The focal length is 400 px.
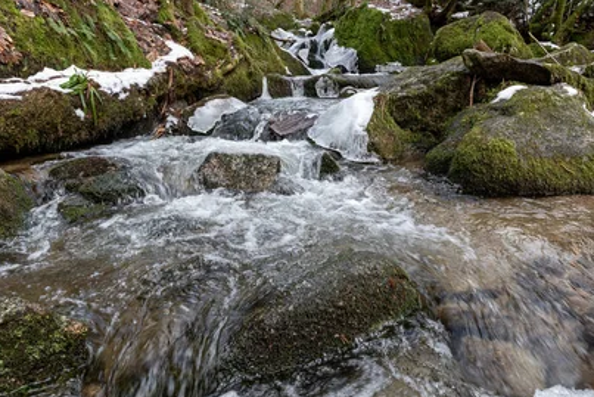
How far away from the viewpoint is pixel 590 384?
2118 millimetres

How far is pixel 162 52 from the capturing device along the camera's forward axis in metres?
6.96

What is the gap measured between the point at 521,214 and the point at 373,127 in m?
2.63

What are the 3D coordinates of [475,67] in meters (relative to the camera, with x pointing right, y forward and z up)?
(2.70, 5.77, 1.97)

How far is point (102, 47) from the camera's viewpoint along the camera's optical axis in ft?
20.0

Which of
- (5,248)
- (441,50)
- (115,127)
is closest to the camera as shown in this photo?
(5,248)

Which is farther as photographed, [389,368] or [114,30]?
[114,30]

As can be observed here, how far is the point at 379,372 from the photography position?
2254 mm

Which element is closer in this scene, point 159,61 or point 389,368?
point 389,368

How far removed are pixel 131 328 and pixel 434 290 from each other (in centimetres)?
205

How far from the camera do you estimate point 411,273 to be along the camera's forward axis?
3.01m

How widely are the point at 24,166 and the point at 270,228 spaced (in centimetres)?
282

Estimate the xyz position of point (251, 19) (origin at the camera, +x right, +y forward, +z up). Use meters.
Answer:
(-1.09, 10.70, 4.55)

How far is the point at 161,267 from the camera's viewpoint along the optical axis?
10.8ft

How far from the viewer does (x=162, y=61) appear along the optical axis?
6.70m

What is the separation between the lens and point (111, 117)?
5722mm

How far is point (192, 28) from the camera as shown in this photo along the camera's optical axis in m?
8.02

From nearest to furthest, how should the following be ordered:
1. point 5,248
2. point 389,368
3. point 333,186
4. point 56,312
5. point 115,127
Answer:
point 389,368, point 56,312, point 5,248, point 333,186, point 115,127

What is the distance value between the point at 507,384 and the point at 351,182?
128 inches

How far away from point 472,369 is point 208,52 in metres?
7.28

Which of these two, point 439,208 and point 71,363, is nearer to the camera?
point 71,363

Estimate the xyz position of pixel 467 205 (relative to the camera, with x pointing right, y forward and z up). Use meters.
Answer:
(1.85, 4.09, -0.08)

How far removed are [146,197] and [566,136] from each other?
482 centimetres
